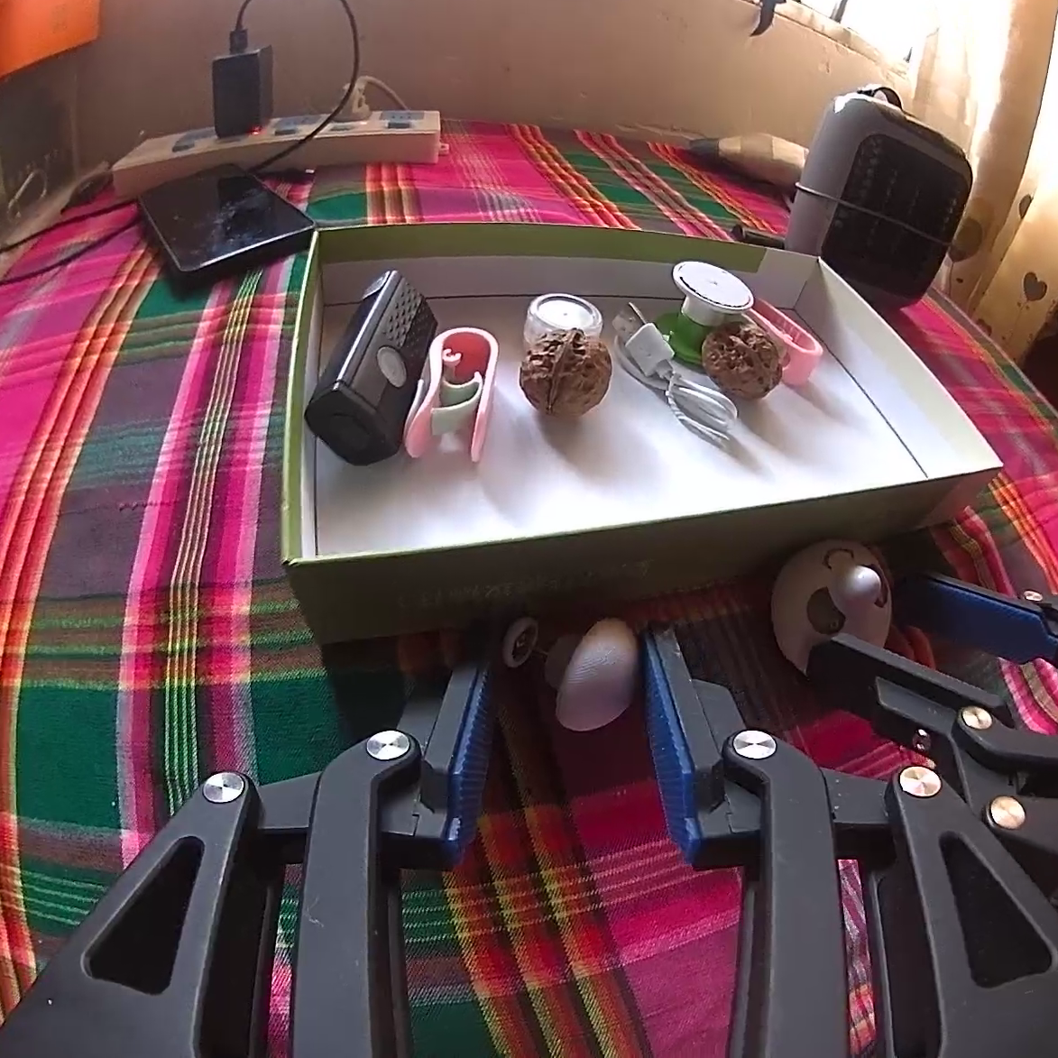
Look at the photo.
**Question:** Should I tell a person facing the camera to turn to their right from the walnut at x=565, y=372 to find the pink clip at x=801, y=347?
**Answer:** no

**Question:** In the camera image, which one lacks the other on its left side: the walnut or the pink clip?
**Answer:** the walnut

